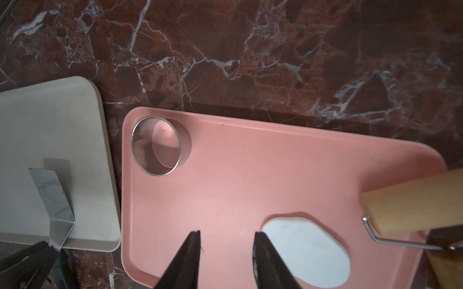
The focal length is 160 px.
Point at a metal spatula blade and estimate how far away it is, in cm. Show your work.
Pixel: (47, 184)
Edge pixels: (44, 169), (64, 241)
Span in pixels = √((64 − 44)² + (241 − 169)²) = 75 px
Real span ≈ 12.9 cm
Distance = focal length × real span ÷ span in pixels = 160 × 12.9 ÷ 75 = 27.5 cm
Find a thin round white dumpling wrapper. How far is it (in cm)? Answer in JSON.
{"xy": [314, 256], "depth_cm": 20.6}
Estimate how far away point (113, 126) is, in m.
0.257
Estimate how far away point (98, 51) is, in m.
0.245
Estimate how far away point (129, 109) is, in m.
0.246
